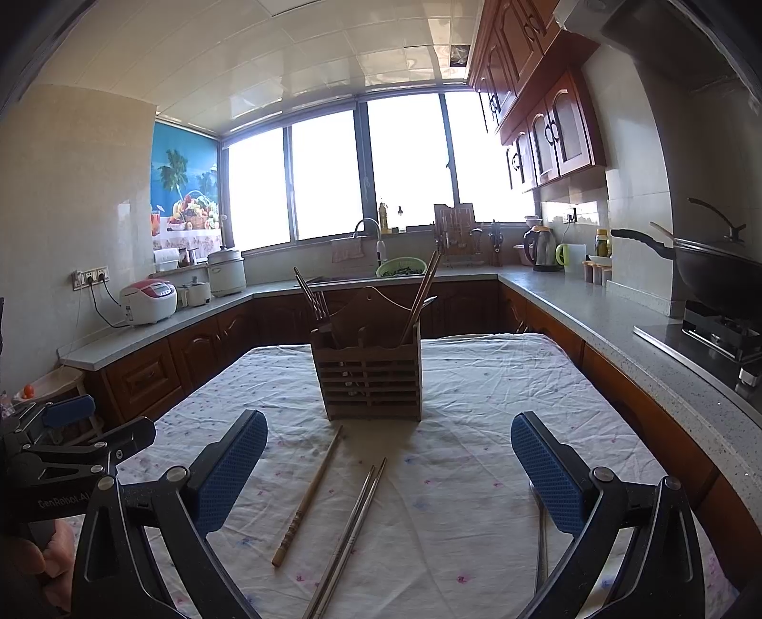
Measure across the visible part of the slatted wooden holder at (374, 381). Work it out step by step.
Physical span ~ 14.6 cm
Edges: (317, 377), (420, 372)
Apparent span = sqrt((420 - 317)**2 + (377 - 372)**2) = 103 px
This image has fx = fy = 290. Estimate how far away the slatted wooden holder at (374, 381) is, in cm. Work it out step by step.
Distance from the camera = focal length * physical span / apparent span = 290 * 14.6 / 103 = 41.1 cm
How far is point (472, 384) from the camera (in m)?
0.481
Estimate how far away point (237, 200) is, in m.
2.255
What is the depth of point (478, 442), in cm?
33.7
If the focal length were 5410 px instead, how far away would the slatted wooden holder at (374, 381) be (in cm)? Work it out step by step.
Distance from the camera = focal length * physical span / apparent span = 5410 * 14.6 / 103 = 766.9 cm
